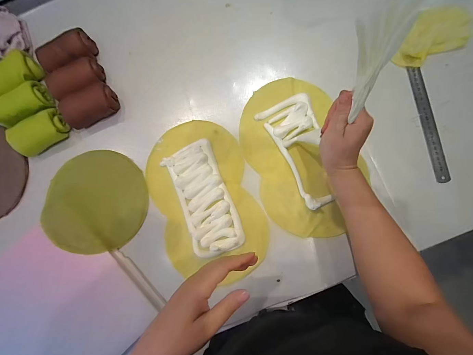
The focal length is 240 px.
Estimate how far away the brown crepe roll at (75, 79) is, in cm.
49.2
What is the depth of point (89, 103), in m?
0.459
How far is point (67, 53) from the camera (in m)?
0.473
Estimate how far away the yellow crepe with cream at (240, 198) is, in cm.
47.2
